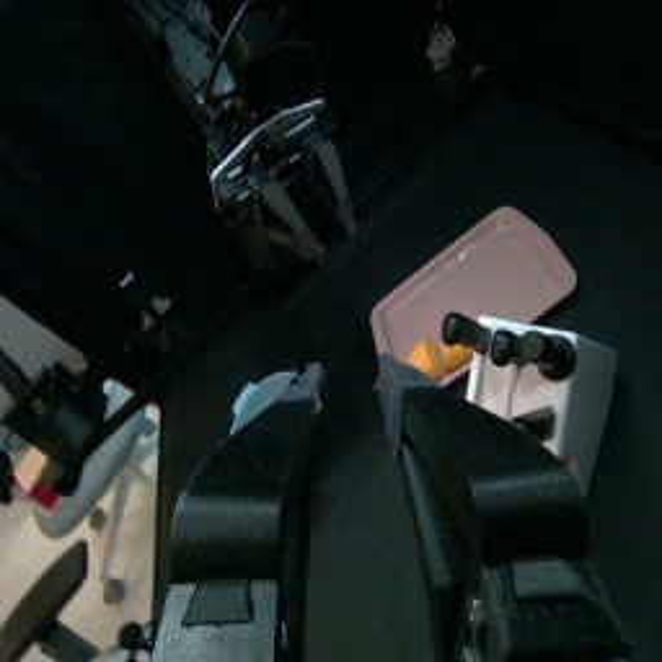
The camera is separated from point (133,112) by 695 millimetres.
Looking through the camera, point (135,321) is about 861 millimetres away.
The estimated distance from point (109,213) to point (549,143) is 742 millimetres.
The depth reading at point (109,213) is 753 millimetres.
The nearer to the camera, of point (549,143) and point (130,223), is point (549,143).
